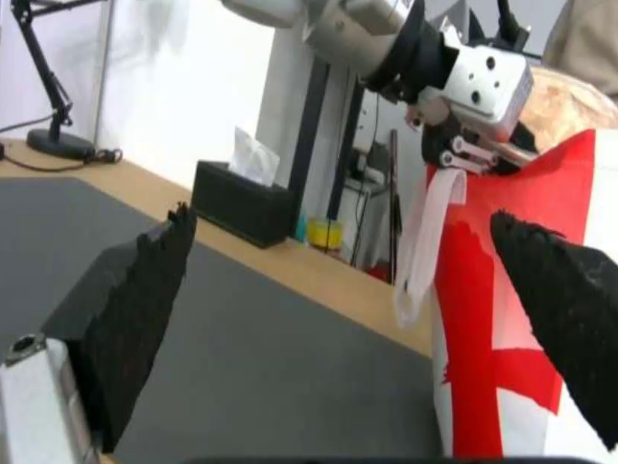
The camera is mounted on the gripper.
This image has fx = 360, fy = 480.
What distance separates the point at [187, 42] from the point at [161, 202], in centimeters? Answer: about 37 cm
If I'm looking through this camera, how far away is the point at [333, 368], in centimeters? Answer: about 48 cm
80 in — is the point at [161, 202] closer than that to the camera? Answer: yep
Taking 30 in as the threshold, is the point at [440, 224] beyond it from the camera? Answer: nope
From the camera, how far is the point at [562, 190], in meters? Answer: about 0.24 m
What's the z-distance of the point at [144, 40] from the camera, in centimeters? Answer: about 105 cm
